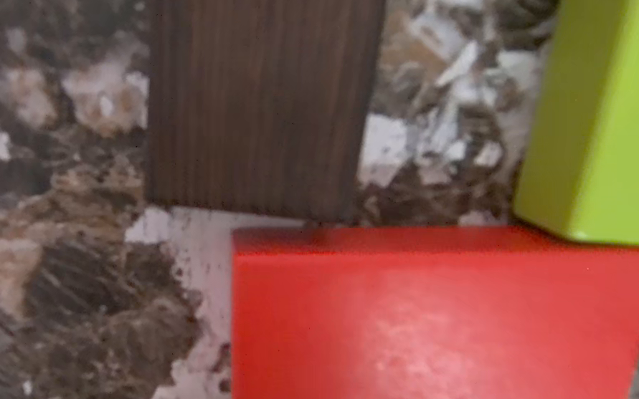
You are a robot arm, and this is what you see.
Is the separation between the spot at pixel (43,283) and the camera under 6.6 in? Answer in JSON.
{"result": true}
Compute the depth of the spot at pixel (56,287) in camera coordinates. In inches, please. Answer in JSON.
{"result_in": 3.1}
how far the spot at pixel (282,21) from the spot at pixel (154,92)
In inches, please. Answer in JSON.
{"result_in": 0.7}
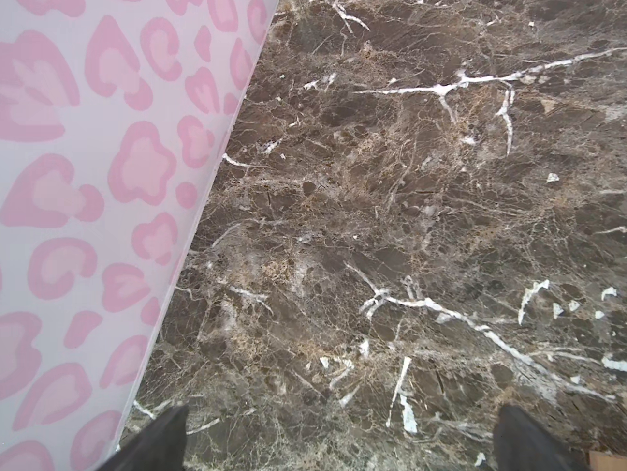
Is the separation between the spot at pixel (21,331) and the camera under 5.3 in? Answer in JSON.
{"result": false}
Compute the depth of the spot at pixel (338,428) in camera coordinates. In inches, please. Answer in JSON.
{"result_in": 11.0}
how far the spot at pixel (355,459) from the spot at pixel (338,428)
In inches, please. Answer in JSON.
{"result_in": 1.0}
